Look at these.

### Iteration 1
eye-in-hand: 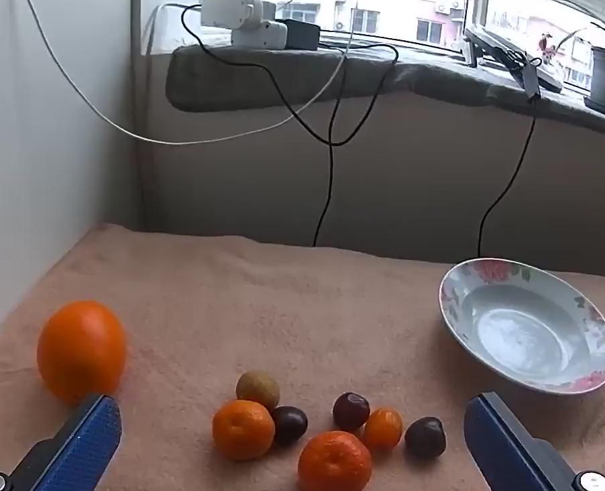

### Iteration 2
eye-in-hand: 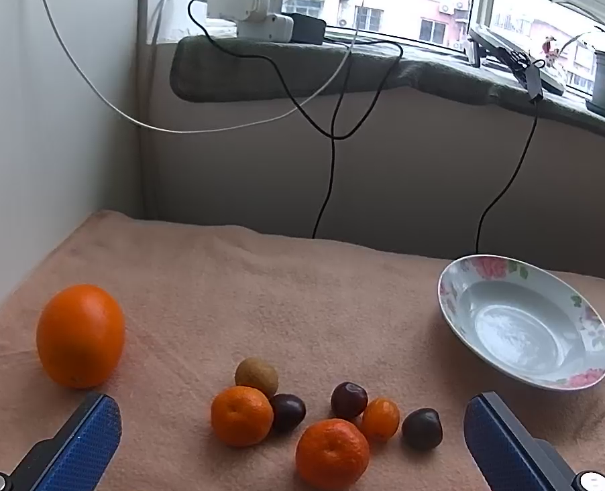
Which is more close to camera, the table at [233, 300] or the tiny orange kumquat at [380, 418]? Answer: The tiny orange kumquat
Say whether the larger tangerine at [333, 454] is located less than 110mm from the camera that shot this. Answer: No
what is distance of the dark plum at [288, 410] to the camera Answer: About 239mm
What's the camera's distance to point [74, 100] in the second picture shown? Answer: About 361mm
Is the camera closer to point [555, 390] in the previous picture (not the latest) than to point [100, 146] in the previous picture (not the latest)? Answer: Yes
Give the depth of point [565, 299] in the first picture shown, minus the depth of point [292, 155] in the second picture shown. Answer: -186mm
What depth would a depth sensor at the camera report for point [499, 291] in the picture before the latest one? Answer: About 371mm
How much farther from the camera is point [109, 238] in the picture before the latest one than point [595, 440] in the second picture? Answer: 189mm
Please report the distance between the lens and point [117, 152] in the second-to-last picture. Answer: About 488mm
